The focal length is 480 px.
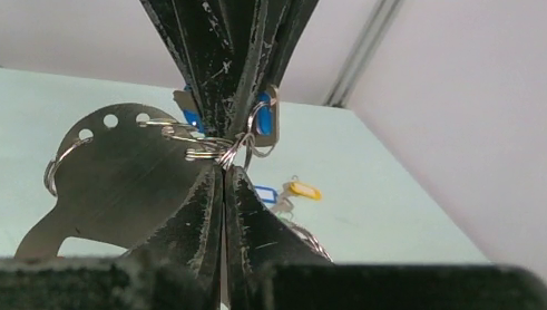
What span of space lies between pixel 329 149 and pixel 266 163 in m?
0.150

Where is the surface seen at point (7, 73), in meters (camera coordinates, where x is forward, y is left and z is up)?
(0.608, 0.361, 0.110)

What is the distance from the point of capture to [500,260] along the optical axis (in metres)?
0.731

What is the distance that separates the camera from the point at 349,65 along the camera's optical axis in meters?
0.968

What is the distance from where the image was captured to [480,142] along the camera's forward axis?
75.9cm

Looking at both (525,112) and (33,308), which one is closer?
(33,308)

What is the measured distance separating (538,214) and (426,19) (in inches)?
14.28

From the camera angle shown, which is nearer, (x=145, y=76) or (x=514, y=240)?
(x=514, y=240)

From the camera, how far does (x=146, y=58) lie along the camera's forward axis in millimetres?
780

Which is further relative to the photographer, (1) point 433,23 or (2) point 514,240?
(1) point 433,23

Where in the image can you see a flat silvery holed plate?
(117, 174)

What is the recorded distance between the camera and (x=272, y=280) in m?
0.037

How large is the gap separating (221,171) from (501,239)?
0.694 m

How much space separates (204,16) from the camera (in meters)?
0.157

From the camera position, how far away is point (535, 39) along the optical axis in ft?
2.278

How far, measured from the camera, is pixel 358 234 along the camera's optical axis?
2.136 feet

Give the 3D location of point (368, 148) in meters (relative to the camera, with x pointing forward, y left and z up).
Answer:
(0.865, -0.163, 0.012)

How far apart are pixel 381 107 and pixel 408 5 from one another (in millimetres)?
192
